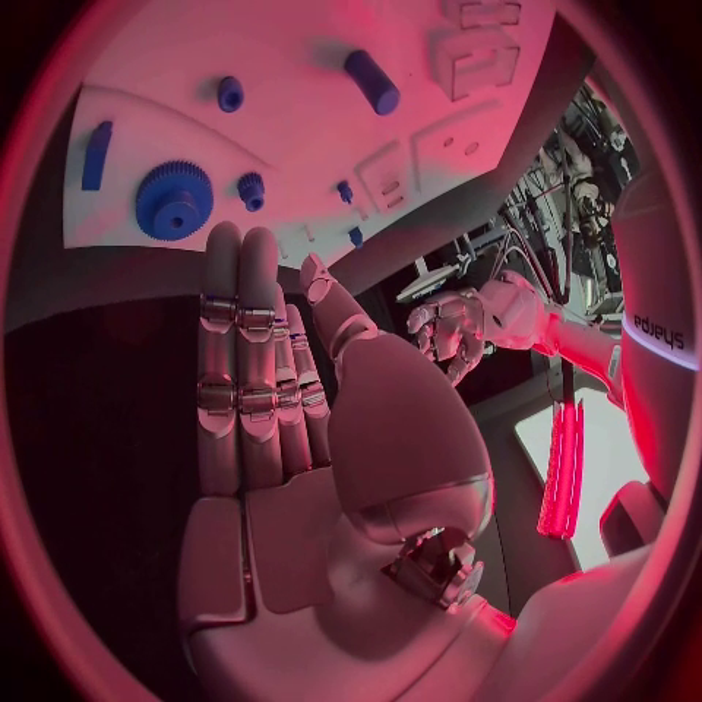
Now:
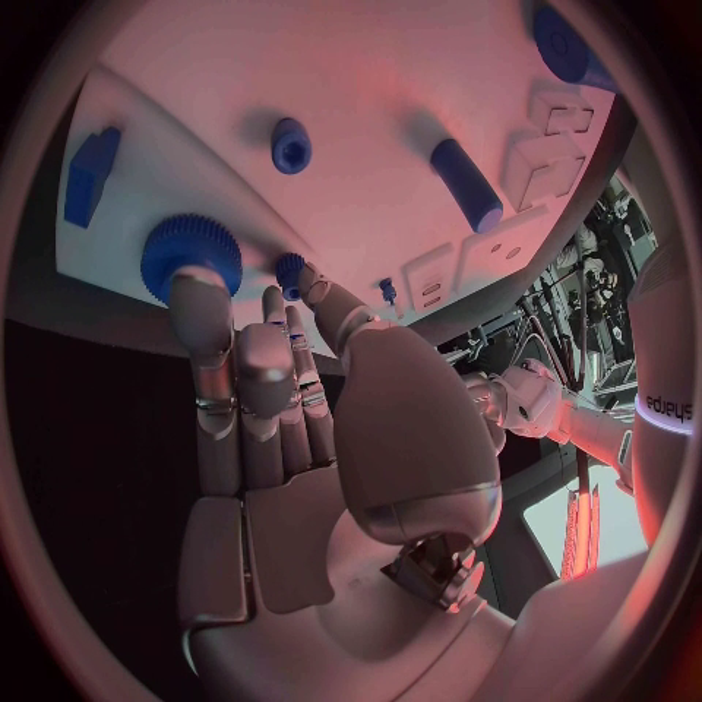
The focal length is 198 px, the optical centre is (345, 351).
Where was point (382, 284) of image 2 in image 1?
[339, 186]
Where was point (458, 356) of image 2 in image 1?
[448, 272]
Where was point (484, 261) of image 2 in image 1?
[441, 157]
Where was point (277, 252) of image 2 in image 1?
[239, 173]
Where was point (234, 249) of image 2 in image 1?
[205, 178]
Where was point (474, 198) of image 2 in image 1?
[373, 88]
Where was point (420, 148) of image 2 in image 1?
[335, 65]
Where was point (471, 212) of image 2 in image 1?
[373, 100]
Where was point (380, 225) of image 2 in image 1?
[321, 133]
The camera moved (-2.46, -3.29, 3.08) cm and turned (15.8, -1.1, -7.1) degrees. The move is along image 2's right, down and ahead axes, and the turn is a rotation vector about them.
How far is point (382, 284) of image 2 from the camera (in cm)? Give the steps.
Same point in image 1: (339, 186)
Lens distortion: too large to triangulate
Estimated depth ≈ 18.6 cm
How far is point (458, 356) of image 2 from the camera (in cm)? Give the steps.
Same point in image 1: (448, 272)
Lens distortion: too large to triangulate
Estimated depth ≈ 138.6 cm
